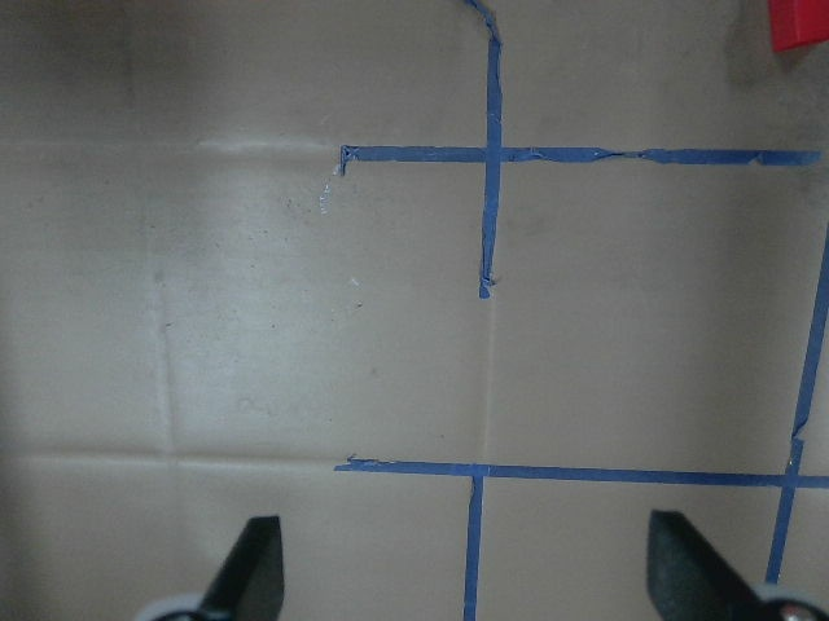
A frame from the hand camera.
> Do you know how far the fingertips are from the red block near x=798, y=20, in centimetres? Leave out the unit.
37.6
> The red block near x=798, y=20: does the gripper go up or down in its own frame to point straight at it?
up
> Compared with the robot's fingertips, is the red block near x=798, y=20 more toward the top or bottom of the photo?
top
